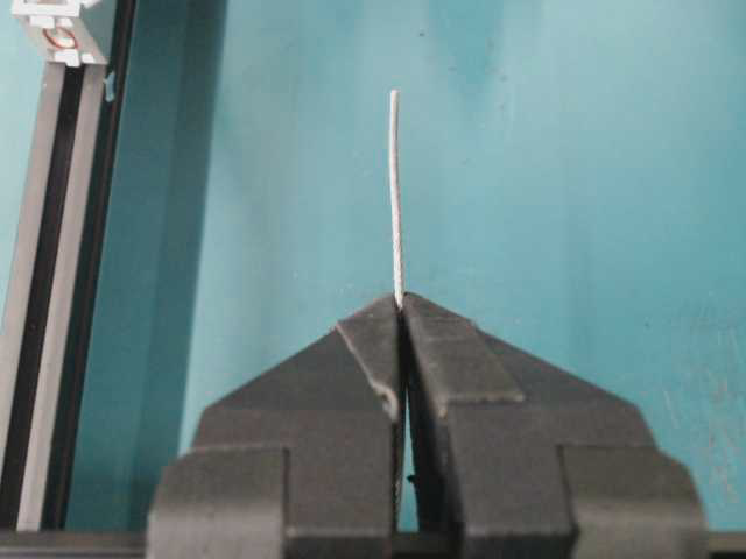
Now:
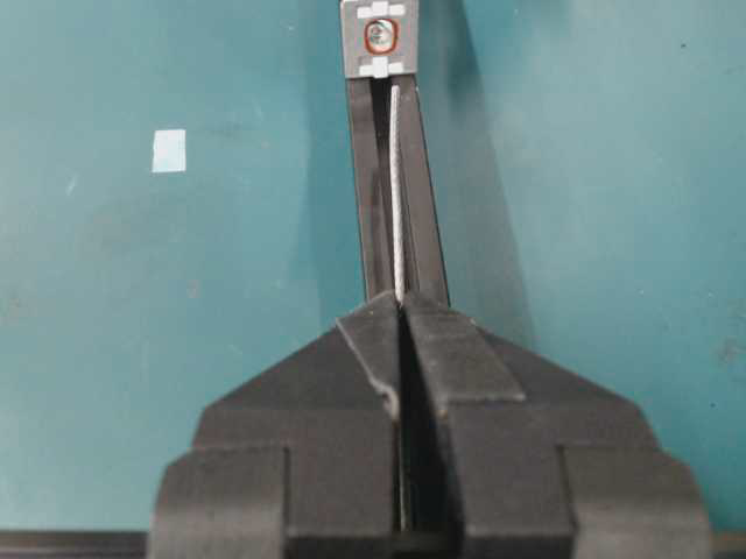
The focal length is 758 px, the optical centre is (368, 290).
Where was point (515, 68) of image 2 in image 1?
[254, 36]
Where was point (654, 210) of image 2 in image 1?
[332, 198]
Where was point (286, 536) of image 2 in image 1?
on the gripper
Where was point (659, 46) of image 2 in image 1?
[392, 31]
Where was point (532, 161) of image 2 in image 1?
[241, 135]
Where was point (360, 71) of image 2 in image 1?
[55, 57]
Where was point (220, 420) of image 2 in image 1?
on the gripper
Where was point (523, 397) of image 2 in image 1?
on the gripper
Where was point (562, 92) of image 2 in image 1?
[289, 68]
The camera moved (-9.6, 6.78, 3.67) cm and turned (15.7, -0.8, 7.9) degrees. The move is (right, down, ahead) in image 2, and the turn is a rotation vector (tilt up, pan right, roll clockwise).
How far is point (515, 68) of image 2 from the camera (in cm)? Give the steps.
Match in image 1: (254, 36)
Lens distortion: small
With the camera's turn undone = (254, 36) rotated by (-15.7, 0.8, -7.9) degrees = (252, 268)
Shift in x = 252 - 515 = -263 px
Pixels from centre = 252 - 368 = -116 px
Depth = (focal length * move right - pixels from centre * move ahead) / shift = (758 * (-9.6) - (-116) * 3.67) / (-263) = (-7276.8 - (-425.72)) / (-263) = -6851.08 / (-263) = 26.0 cm
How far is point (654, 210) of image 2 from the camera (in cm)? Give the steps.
Match in image 1: (332, 198)
Lens distortion: small
With the camera's turn undone = (332, 198) rotated by (-15.7, 0.8, -7.9) degrees = (345, 412)
Shift in x = 345 - 654 = -309 px
Pixels from centre = 345 - 368 = -23 px
Depth = (focal length * move right - pixels from centre * move ahead) / shift = (758 * (-9.6) - (-23) * 3.67) / (-309) = (-7276.8 - (-84.41)) / (-309) = -7192.39 / (-309) = 23.3 cm
